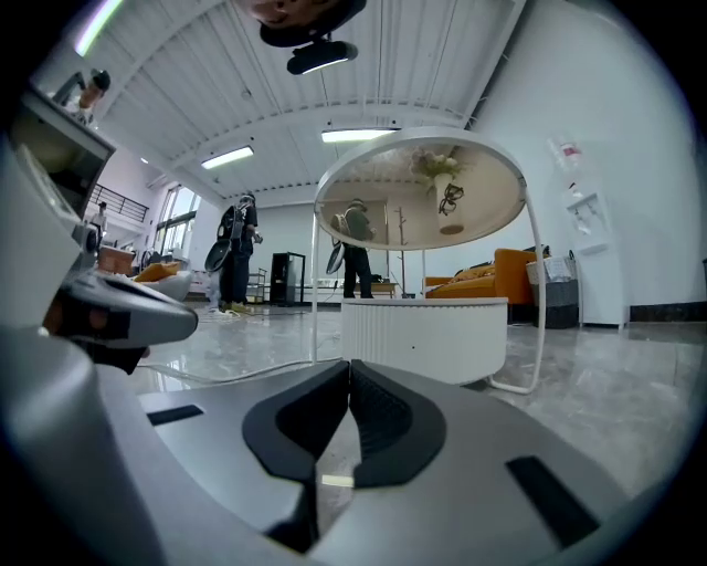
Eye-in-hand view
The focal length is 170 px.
The picture puts the coffee table at (x=425, y=337) at a depth of 0.24 m.
The distance between the lens and the spot at pixel (x=504, y=272) is 0.92 m.
From the coffee table at (x=425, y=337) to the spot at pixel (x=481, y=170) it is 0.32 m.
